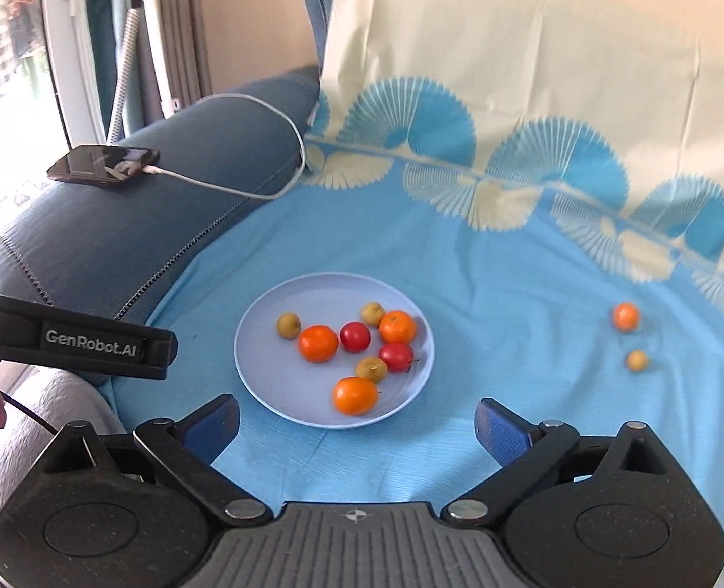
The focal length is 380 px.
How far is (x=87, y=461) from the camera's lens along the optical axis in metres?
0.07

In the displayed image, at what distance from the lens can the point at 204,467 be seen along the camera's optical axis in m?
0.07

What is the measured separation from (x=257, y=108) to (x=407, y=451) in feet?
1.84

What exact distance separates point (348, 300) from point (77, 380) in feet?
1.04

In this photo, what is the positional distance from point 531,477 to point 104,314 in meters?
0.41

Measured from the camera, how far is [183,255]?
1.486 ft

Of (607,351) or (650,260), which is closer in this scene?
(607,351)

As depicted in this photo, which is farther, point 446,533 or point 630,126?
point 630,126

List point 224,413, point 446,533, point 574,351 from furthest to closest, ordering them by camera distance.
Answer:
1. point 574,351
2. point 224,413
3. point 446,533

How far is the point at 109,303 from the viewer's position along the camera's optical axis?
1.128ft

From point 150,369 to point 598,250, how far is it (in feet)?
2.09

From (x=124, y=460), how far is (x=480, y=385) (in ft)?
1.14

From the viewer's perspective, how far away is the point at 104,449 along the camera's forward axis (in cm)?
6.7

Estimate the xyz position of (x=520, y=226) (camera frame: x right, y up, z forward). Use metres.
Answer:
(0.258, 0.111, 0.574)

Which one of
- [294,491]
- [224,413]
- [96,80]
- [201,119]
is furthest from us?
[96,80]

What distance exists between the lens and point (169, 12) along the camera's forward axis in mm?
694

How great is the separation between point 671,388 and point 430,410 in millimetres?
329

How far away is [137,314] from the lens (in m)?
0.39

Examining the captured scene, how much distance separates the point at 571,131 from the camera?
566 millimetres

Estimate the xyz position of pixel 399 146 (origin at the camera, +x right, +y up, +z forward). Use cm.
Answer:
(7.2, 28.6, 69.4)

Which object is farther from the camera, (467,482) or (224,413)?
(467,482)

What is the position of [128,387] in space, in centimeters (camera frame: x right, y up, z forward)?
(-25.0, -9.8, 34.1)

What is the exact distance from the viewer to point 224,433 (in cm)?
11.2
